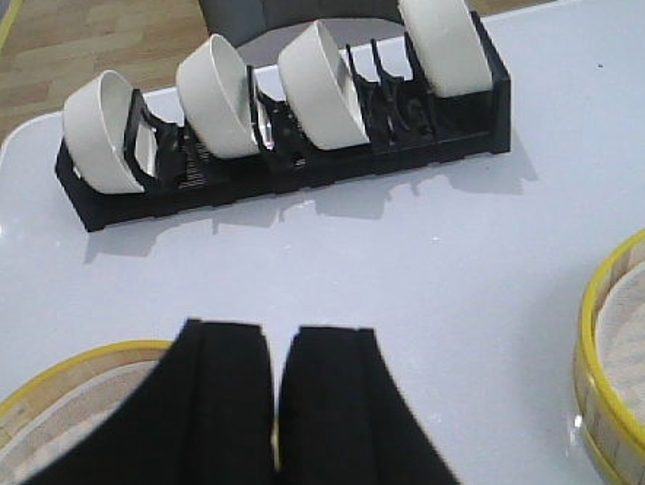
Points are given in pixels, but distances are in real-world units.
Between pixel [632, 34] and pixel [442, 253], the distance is 34.7 centimetres.
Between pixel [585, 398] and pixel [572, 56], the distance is 41.7 centimetres.
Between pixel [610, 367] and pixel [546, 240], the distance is 14.4 centimetres.
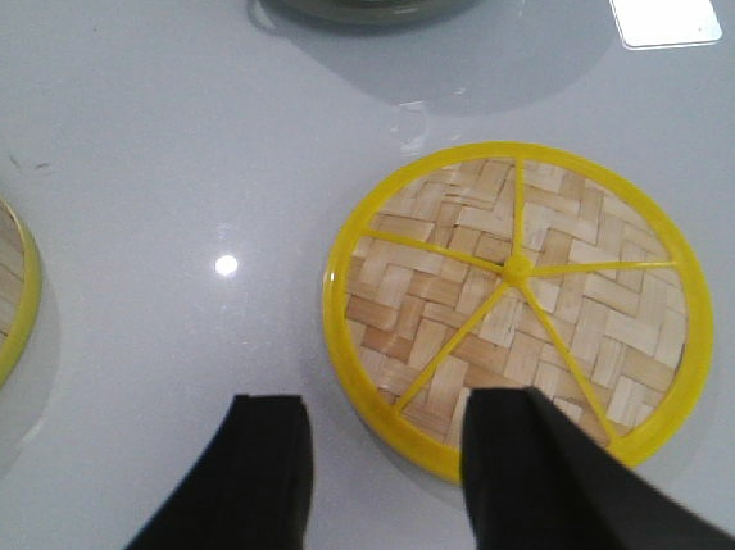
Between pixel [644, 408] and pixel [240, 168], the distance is 29.7 centimetres.
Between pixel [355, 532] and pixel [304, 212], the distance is 20.2 centimetres.
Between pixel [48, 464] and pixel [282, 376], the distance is 13.6 centimetres.
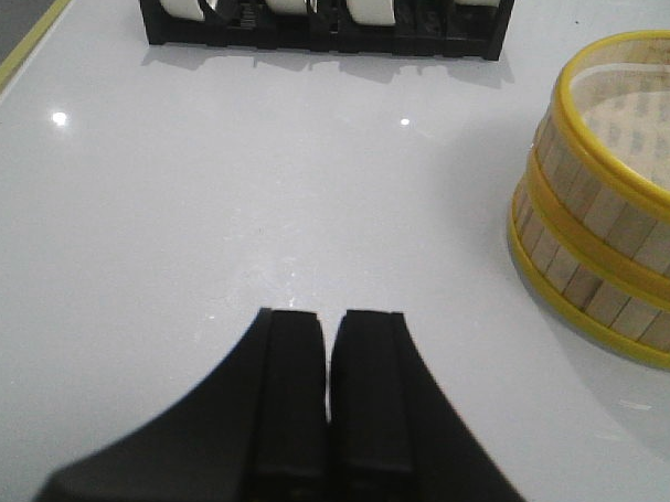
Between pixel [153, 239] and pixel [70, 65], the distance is 28.5 centimetres.
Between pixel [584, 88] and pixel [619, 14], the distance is 40.5 centimetres.
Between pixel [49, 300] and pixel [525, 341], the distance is 33.5 centimetres.
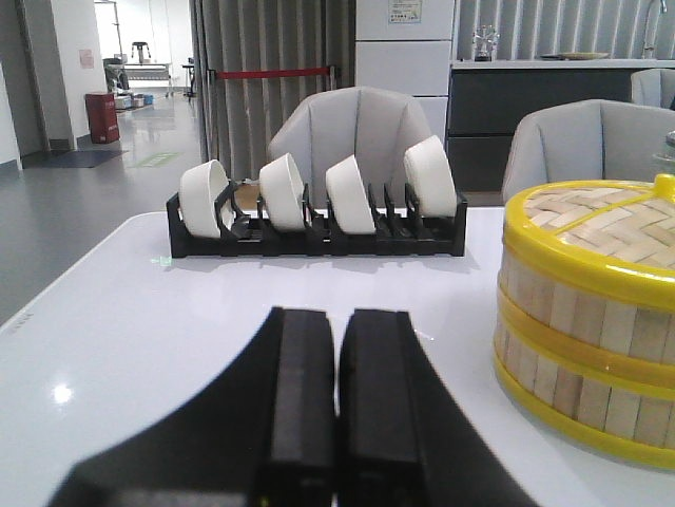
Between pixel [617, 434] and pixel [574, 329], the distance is 7.6 centimetres.
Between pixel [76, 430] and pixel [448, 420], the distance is 37.7 centimetres.
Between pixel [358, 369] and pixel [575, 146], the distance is 111.0 centimetres.
